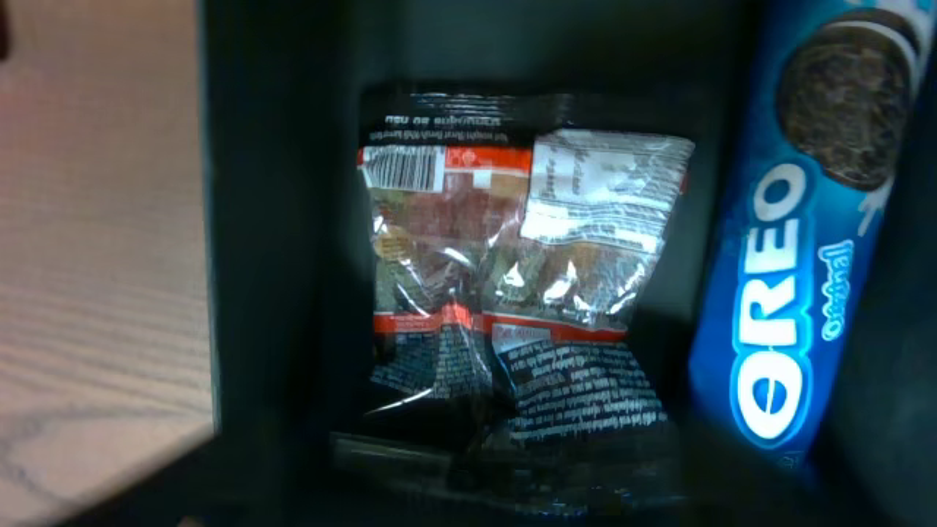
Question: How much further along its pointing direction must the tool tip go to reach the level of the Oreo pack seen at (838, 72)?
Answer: approx. 6.6 cm

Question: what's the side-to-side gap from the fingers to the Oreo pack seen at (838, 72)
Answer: right by 9.9 cm

